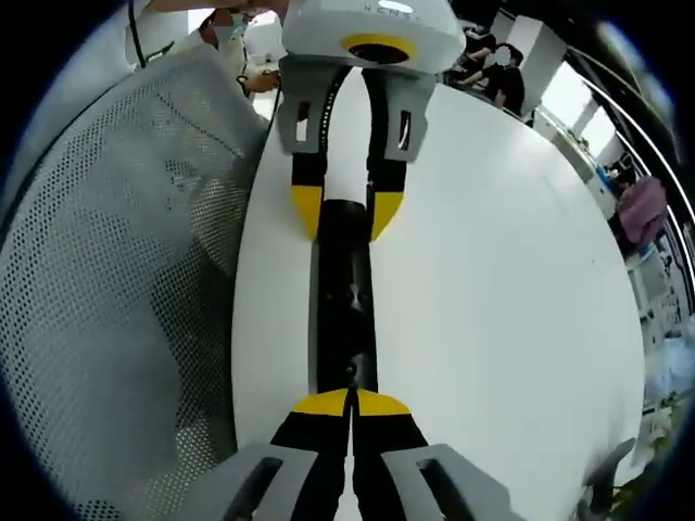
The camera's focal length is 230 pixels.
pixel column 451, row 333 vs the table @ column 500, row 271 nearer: pixel column 451, row 333
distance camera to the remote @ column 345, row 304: 6.0 inches
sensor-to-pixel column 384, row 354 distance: 6.0 inches
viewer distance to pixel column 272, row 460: 1.9 inches
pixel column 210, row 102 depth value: 6.0 inches
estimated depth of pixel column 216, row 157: 6.9 inches
